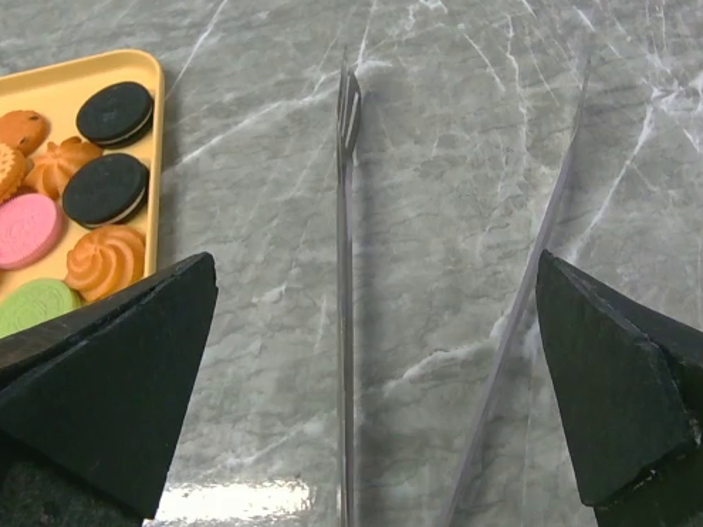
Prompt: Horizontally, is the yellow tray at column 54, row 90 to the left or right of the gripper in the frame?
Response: left

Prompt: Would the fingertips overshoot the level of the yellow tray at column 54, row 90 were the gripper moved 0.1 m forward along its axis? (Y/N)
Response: N.

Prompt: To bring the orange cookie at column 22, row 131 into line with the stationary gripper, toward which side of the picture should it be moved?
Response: right

